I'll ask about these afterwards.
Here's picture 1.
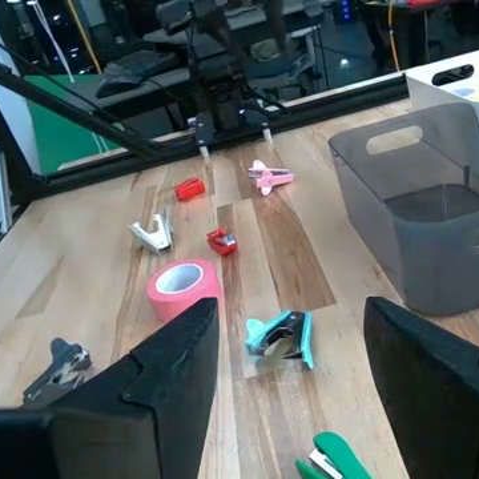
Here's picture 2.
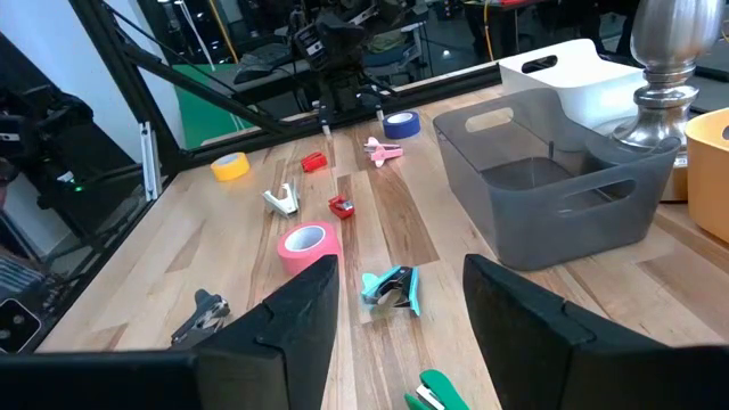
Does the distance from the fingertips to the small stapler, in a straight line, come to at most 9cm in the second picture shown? Nope.
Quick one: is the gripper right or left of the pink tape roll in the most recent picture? Right.
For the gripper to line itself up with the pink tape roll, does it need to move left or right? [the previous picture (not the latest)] Left.
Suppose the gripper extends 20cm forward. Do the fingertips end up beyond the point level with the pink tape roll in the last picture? Nope.
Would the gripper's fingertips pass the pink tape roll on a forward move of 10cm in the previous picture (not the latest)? Nope.
